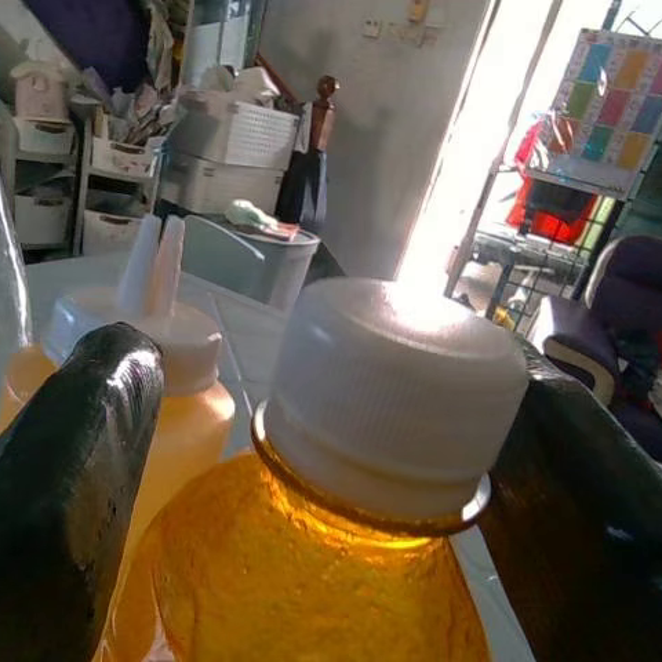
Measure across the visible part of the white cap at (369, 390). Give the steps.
Actual size ≈ 2.9 cm
Endpoints: (280, 355), (501, 443)
Size in the image = √((501 - 280)² + (443 - 355)²) = 238 px
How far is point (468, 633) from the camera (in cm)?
7.5
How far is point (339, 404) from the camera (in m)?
0.064
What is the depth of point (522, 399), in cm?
6.9
